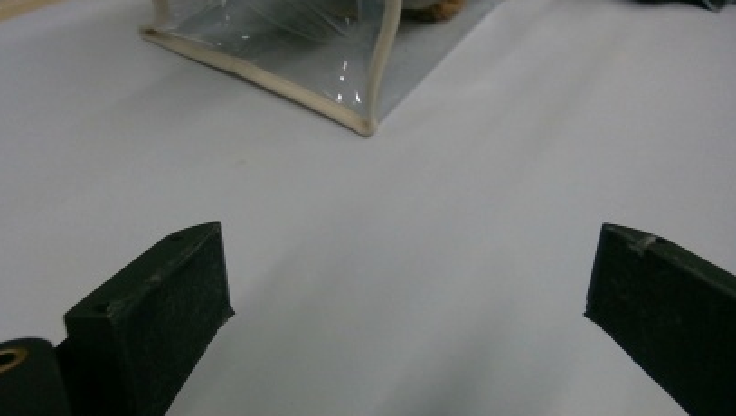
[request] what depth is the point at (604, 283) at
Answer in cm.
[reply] About 8.2 centimeters.
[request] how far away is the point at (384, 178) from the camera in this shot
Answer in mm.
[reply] Close to 227 millimeters.
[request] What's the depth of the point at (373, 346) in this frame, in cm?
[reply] The camera is 16.6 centimeters from the point at (373, 346).
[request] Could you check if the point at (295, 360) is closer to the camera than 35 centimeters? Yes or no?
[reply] yes
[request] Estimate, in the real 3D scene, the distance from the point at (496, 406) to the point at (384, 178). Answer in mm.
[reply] Around 127 millimeters, point to point.
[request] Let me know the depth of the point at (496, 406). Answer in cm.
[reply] 15.3 centimeters from the camera.
